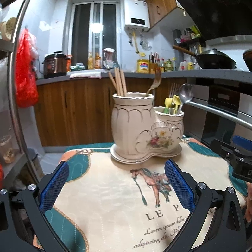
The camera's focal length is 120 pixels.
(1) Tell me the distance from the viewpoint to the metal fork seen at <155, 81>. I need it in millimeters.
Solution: approx. 250 millimeters
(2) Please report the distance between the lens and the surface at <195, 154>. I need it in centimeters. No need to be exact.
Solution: approx. 29 centimeters
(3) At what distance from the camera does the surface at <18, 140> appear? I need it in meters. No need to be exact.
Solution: approx. 0.31 meters
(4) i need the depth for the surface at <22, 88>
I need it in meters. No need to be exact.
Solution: approx. 0.58 meters
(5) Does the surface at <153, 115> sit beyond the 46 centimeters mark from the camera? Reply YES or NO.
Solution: NO
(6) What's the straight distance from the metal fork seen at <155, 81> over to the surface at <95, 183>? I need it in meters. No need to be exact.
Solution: approx. 0.25 meters
